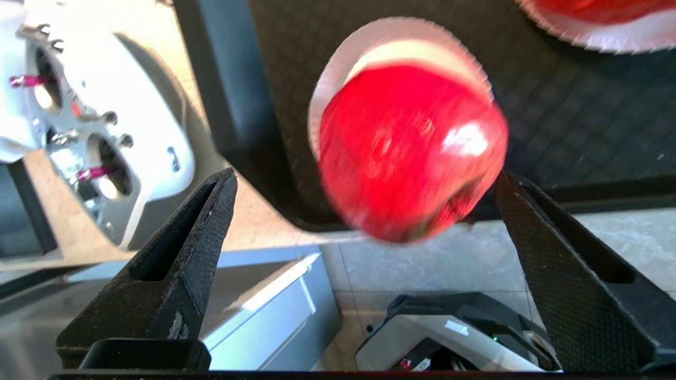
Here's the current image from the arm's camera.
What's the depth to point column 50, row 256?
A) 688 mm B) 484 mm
B)
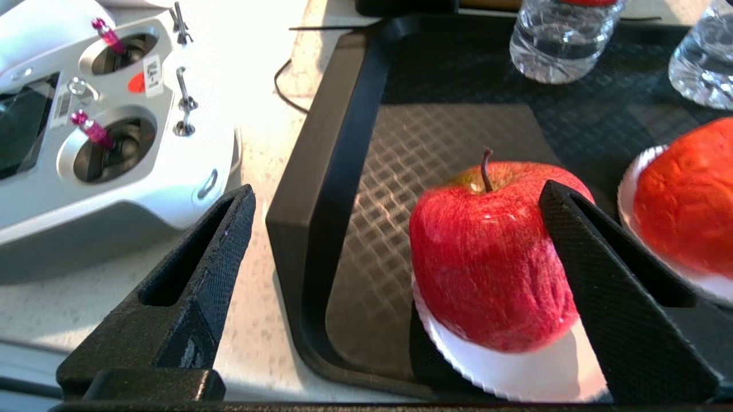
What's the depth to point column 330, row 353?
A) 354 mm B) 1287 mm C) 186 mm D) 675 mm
C)
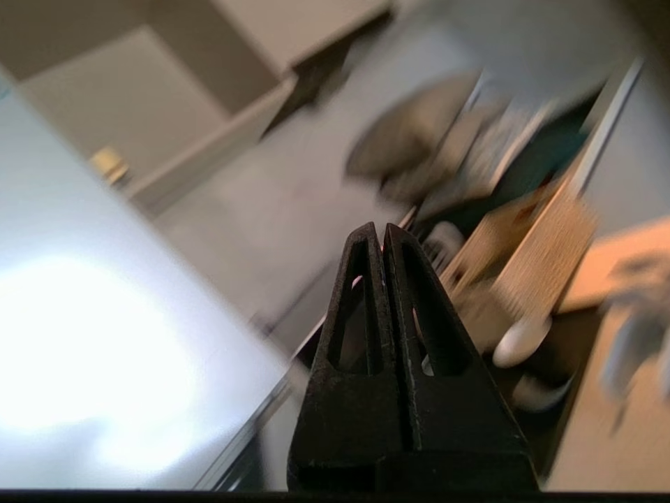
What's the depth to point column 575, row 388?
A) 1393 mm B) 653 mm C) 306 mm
B)
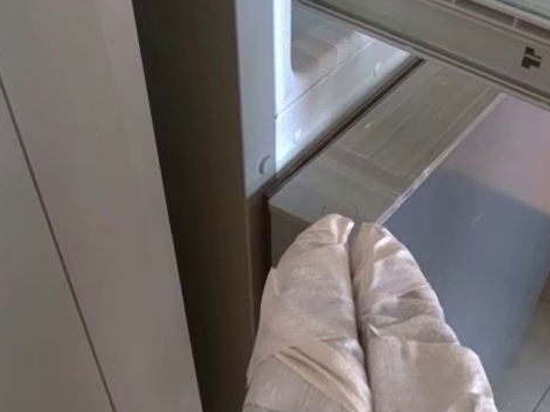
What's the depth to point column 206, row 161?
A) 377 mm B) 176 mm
A)
